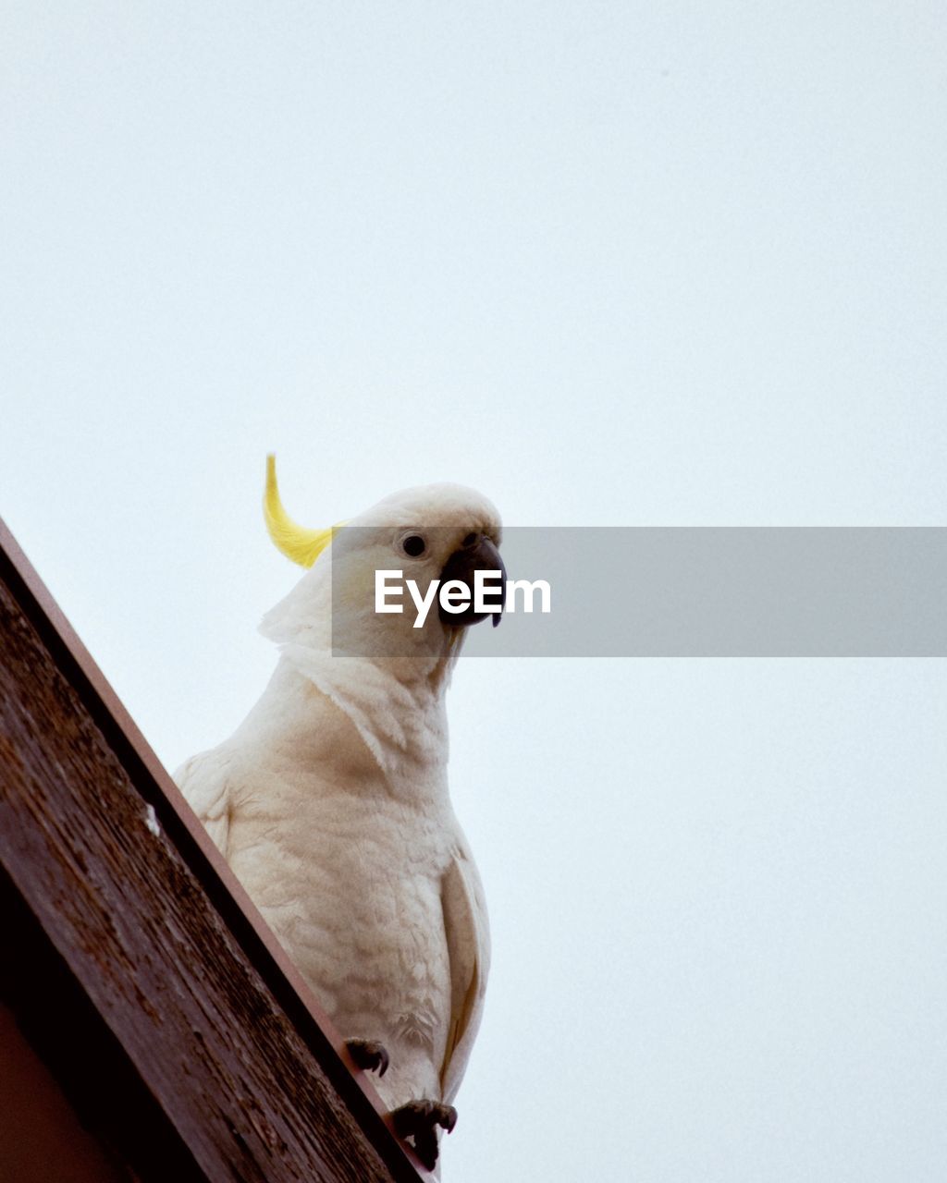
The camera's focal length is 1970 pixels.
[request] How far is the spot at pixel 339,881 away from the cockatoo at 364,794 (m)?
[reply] 0.049
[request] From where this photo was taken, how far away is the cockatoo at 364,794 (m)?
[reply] 0.937
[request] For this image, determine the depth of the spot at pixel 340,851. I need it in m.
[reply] 0.913
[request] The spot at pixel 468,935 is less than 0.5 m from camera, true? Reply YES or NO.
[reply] NO.
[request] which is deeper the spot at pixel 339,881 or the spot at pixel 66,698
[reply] spot at pixel 339,881
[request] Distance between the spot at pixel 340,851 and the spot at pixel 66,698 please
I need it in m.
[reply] 0.334
